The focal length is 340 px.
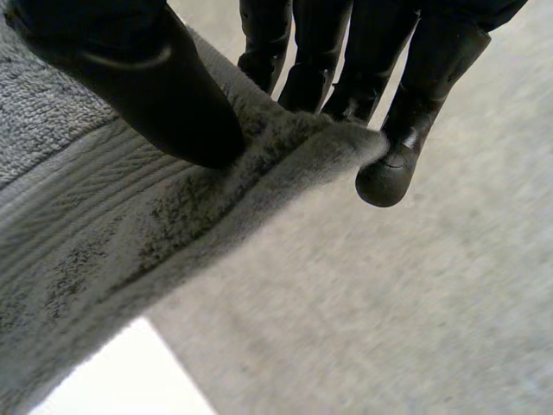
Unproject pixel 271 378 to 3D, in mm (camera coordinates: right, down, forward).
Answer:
(-3, 351, 685)

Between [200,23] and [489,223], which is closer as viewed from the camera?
[489,223]

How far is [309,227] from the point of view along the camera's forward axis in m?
0.690

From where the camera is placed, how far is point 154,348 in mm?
689

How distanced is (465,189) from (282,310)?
42.1 cm

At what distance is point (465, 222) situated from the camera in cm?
63.1

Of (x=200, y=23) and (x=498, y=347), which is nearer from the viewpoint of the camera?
(x=498, y=347)

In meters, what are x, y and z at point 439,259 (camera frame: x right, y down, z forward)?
(0.312, 0.104, 0.638)

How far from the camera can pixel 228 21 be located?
0.747 m

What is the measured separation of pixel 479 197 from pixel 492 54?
0.885 ft

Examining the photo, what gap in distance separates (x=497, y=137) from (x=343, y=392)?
22.27 inches

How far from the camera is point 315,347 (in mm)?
674

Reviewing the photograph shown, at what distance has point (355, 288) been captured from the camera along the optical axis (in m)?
0.666

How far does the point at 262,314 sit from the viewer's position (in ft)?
2.287

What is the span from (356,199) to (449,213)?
17.4cm

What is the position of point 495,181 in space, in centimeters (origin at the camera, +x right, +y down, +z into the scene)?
(40.9, -4.2, 62.2)

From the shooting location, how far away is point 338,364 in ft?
2.178

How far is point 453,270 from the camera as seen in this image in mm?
631

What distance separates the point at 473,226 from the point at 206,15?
70.9 cm

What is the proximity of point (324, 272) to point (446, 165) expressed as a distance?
12.22 inches
